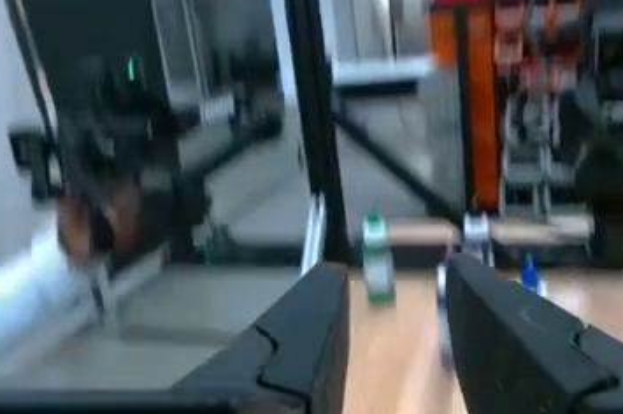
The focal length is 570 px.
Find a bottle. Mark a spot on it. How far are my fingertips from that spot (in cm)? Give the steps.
Where the fingertips would meet: pixel (397, 274), depth ~ 10.9 cm
Bottle: pixel (378, 246), depth ~ 66.9 cm
Forward = object depth - fingertip depth = 66.9 - 10.9 = 56.0 cm
Right of the fingertips ~ 3.1 cm
Down from the fingertips ~ 6.3 cm
Distance = sqrt(forward**2 + right**2 + down**2) = sqrt(56.0**2 + 3.1**2 + 6.3**2) = 56.4 cm
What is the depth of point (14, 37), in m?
2.428
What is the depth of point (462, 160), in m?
2.818
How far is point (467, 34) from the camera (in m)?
2.620
